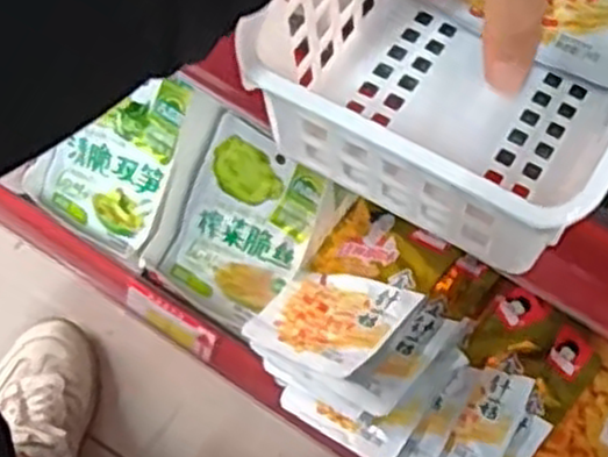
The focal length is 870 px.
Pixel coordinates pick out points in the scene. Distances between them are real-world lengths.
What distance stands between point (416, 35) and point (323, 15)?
5.4cm

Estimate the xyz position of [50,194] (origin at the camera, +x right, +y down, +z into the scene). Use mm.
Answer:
(-206, -29, 751)

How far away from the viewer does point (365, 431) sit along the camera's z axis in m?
0.626

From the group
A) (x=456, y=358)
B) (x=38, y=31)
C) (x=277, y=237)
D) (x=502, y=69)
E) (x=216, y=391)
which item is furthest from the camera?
(x=216, y=391)

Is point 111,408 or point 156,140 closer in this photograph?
point 156,140

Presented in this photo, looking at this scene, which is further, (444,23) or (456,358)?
(456,358)

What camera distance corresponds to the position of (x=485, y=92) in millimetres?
331

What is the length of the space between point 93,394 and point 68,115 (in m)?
0.697

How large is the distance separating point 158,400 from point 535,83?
0.632m

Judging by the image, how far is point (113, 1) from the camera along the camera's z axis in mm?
213

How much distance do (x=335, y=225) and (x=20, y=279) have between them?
0.458 m

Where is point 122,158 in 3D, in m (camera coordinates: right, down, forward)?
(-0.141, -0.056, 0.710)

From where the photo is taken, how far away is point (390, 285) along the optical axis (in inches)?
24.26

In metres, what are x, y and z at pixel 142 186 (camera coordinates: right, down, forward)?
(-0.125, -0.034, 0.707)

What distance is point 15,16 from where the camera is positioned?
20.4 centimetres

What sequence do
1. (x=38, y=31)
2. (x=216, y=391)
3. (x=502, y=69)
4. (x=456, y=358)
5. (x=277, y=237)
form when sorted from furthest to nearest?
(x=216, y=391) > (x=277, y=237) > (x=456, y=358) > (x=502, y=69) > (x=38, y=31)

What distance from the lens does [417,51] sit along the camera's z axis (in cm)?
34.1

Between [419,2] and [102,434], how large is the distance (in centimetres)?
63.7

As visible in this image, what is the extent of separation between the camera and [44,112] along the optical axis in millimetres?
222

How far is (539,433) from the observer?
63.6cm

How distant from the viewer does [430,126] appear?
1.056 feet

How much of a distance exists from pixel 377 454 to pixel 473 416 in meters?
0.074

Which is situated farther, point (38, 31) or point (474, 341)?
point (474, 341)
